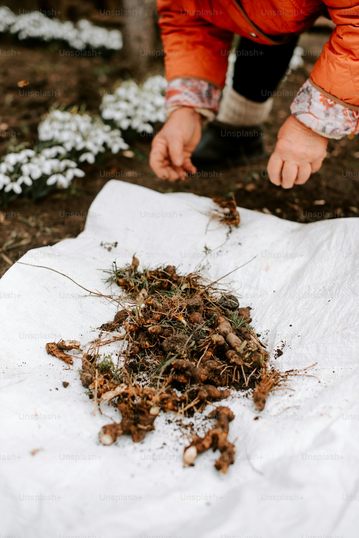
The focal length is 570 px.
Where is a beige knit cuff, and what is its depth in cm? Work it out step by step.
Position in the image: (242, 109)
Edge pixels: (219, 106), (270, 113)
Size in pixels = √((270 − 219)² + (113 − 106)²) = 51 px
True size ≈ 10.1 cm
Depth = focal length × true size / size in pixels = 570 × 10.1 / 51 = 112.9 cm
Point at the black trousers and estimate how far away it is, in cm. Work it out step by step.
Position in the image: (260, 68)
Edge pixels: (239, 93), (295, 35)
Size in pixels = √((295 − 239)² + (93 − 35)²) = 81 px
True size ≈ 15.0 cm
Depth = focal length × true size / size in pixels = 570 × 15.0 / 81 = 105.6 cm
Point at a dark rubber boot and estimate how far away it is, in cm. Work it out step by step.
Position in the image: (229, 145)
Edge pixels: (194, 149), (262, 142)
Size in pixels = √((262 − 194)² + (149 − 142)²) = 68 px
True size ≈ 13.7 cm
Depth = focal length × true size / size in pixels = 570 × 13.7 / 68 = 114.8 cm
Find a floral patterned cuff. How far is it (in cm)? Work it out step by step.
Position in the image: (192, 94)
Edge pixels: (165, 91), (220, 97)
Size in pixels = √((220 − 165)² + (97 − 91)²) = 55 px
True size ≈ 8.7 cm
Depth = focal length × true size / size in pixels = 570 × 8.7 / 55 = 90.2 cm
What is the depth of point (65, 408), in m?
0.676
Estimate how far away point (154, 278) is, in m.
0.826
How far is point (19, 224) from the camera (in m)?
1.028
